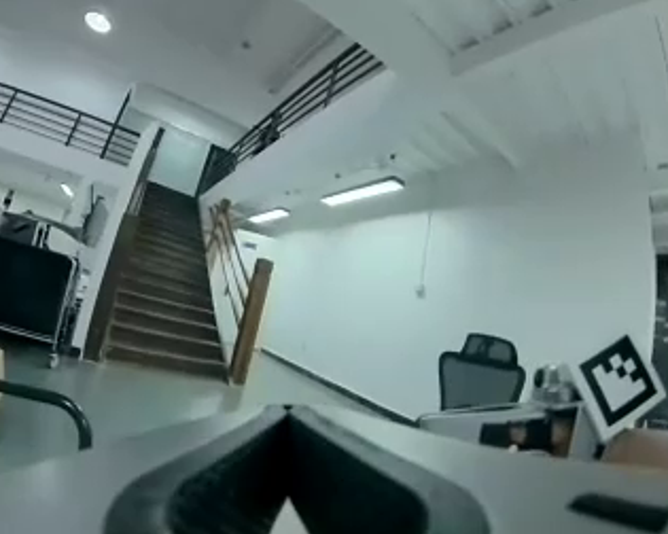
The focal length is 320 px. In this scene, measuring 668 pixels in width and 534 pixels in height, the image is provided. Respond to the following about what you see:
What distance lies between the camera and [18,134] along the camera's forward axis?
409.2cm

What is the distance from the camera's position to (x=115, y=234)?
2281mm

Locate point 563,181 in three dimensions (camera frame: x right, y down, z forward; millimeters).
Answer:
(1853, -659, 2289)

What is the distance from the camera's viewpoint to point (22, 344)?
179.3cm

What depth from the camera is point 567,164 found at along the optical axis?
2.281m

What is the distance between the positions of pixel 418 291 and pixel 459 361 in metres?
1.476

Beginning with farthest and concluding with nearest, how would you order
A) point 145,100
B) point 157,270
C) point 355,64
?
1. point 145,100
2. point 157,270
3. point 355,64

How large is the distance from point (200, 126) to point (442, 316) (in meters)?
7.415

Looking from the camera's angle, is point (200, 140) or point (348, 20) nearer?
point (348, 20)

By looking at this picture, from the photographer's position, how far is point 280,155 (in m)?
3.601

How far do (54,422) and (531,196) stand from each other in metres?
3.564

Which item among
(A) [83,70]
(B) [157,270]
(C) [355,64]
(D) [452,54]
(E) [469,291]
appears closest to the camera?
(D) [452,54]

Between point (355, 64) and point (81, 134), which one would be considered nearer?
point (355, 64)

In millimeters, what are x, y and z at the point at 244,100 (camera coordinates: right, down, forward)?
(-1916, -3719, 6375)

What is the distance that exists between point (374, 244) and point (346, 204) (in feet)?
2.959

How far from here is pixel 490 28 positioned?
1.528 metres

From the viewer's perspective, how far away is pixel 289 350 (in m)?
4.577

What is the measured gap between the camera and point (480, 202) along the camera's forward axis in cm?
285.9

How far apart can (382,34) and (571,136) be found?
1813mm

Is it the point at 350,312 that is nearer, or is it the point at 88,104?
the point at 350,312

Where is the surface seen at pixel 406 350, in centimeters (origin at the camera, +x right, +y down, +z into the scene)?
(71.3, 82.1, 310.9)

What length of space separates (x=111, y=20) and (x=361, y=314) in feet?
22.552

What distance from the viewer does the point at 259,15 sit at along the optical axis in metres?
4.528
